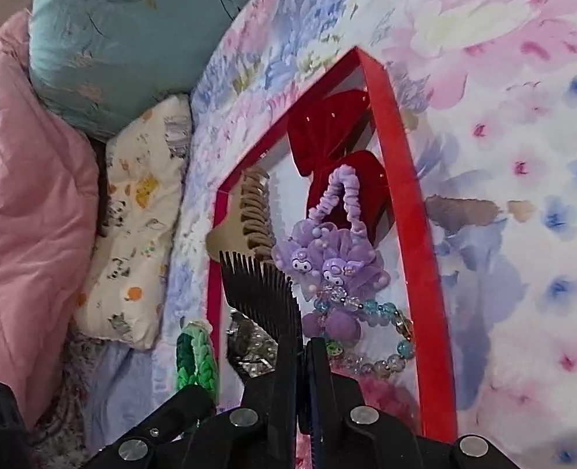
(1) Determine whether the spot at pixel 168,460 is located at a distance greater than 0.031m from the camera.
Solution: Yes.
